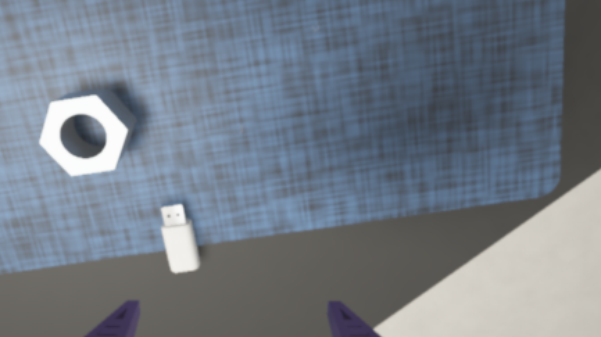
relative position of the nut wrt fingertips in gripper coords
Measure in cm. Round it. Use a full sentence.
In the end effector's own frame, reaching the nut takes a move of 9 centimetres left, 3 centimetres up and 9 centimetres forward.
How far are the fingers' ends from the USB stick (cm)? Round it. Use a full sentence.
The USB stick is located 10 centimetres from the end effector's fingertips.
Is the gripper's aim off the spot at column 136, row 6 by no more than 5 centimetres?
no
Please find the distance between the spot at column 403, row 97 and the gripper's fingertips. Measure in cm. Round it. Use a full sentence.
The spot at column 403, row 97 lies roughly 14 centimetres from the fingertips.
Would the spot at column 136, row 6 remain out ahead of the end effector after it moves 6.4 centimetres forward?
yes
